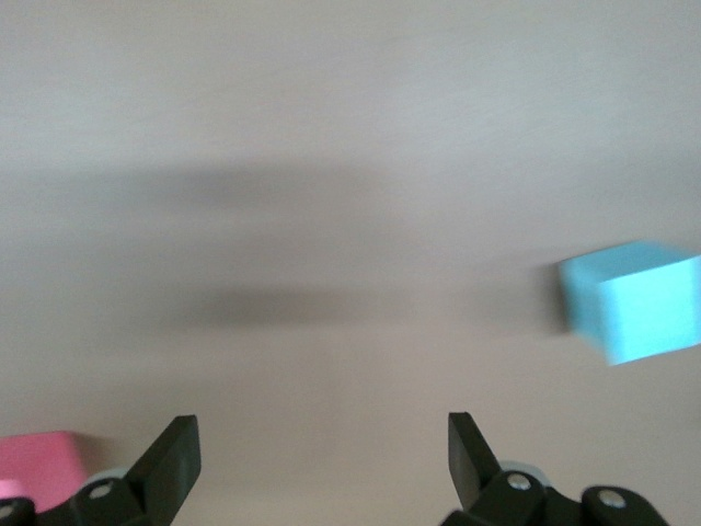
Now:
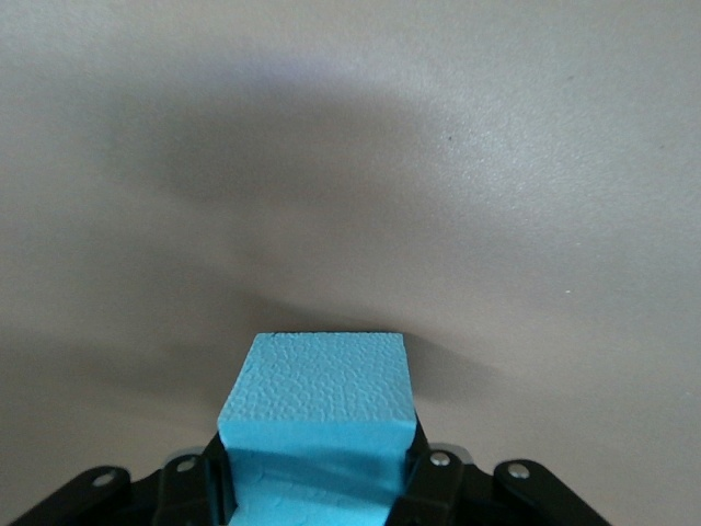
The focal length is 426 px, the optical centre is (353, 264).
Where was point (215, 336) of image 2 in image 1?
[551, 273]
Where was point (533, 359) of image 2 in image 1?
out of view
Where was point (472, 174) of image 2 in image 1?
[672, 145]
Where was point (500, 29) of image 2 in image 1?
[672, 73]
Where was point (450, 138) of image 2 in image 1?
[657, 132]
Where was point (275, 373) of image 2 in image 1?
[617, 268]
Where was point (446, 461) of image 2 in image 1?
on the gripper
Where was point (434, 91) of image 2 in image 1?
[644, 112]
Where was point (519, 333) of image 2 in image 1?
out of view
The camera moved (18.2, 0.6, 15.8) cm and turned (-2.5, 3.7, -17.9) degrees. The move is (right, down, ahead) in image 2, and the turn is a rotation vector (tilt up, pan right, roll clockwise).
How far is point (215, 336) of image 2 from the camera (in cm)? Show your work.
Same point in image 1: (551, 273)
Lens distortion: small
Corrected for the turn = (551, 273) rotated by (2.5, -3.7, 17.9) degrees = (509, 309)
Shift in x = 509 − 215 = 294 px
Pixels from centre = 509 − 353 = 156 px
Depth = (focal length × move right − pixels from centre × move ahead) / shift = (426 × 18.2 − 156 × 15.8) / 294 = (7753.2 − 2464.8) / 294 = 5288.4 / 294 = 18.0 cm
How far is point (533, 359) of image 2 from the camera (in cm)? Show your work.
Same point in image 1: out of view, so can't triangulate
Depth by eye ≈ 17.4 cm
